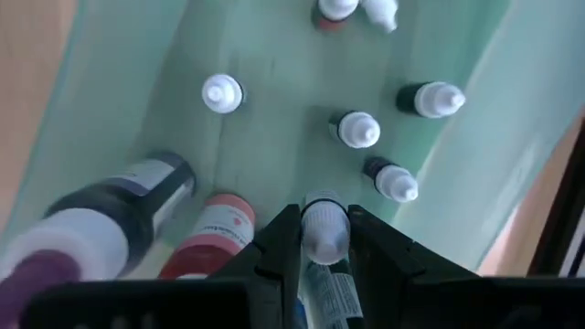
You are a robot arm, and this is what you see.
### Can you tell how far the spot at pixel x=313, y=168 is from the camera (inches)?
Somewhere near 7.5 inches.

### Point to a whitish cap, then give the depth in inches.
x=325, y=239, 3.5 inches

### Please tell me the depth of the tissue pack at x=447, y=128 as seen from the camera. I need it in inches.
I can't answer that: there isn't a tissue pack in the photo.

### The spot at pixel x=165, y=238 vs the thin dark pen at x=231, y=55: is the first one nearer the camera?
I don't see any thin dark pen in this image.

### What is the Euclidean distance between the spot at pixel x=79, y=66 and the spot at pixel x=46, y=56 (inches)?
Looks like 0.7 inches.

